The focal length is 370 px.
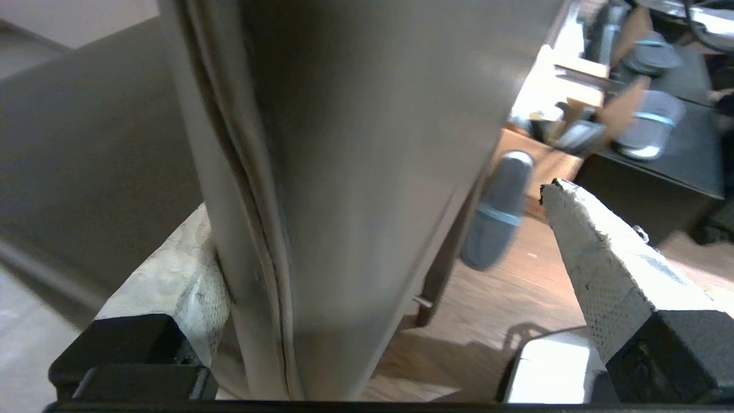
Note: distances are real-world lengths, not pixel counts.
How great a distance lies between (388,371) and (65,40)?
133.7 cm

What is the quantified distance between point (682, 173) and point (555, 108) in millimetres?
292

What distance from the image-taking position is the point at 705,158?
2.615ft

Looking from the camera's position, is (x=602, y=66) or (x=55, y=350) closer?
(x=55, y=350)

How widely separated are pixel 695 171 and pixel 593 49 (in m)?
0.520

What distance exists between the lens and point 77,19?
1.022 m

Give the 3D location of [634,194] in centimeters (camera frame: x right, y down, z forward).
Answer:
(60.7, -4.3, 84.6)

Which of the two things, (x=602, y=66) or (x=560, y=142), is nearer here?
(x=560, y=142)

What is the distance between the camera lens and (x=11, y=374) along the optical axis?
69.2 centimetres

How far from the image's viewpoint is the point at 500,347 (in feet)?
2.656

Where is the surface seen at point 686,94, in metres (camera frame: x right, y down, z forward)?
(0.762, -0.286, 0.887)

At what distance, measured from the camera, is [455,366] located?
774 mm

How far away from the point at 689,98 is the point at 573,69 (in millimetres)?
268

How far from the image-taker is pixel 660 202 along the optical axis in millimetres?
828

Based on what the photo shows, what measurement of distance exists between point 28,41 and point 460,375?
165.7 centimetres

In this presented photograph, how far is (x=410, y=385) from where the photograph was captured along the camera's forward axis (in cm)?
73.8

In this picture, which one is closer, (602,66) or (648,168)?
(648,168)

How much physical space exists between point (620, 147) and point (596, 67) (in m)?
0.349

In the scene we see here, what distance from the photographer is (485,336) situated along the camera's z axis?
2.706ft

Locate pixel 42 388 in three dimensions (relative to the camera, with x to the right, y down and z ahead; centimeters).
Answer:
(-60.2, 32.3, 67.7)

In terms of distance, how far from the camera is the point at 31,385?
2.234 feet
